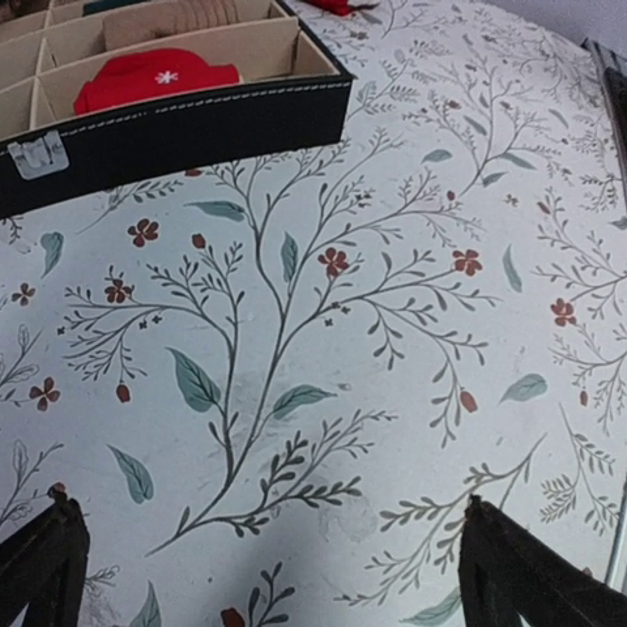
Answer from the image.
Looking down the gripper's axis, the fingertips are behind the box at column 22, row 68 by 22.9 cm.
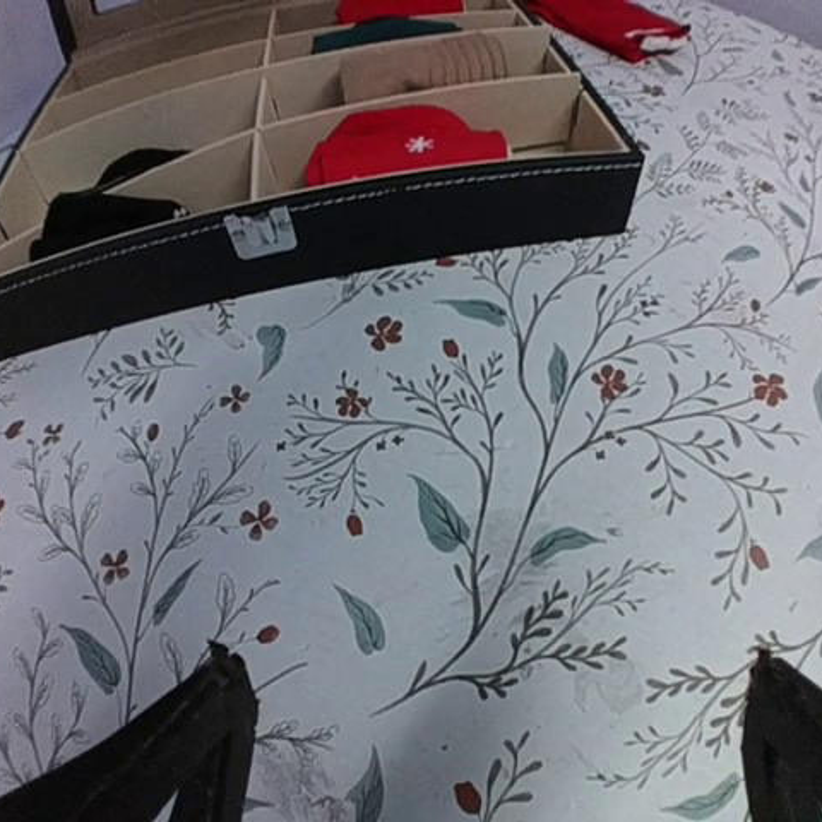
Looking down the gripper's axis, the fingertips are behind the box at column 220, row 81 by 25.1 cm.
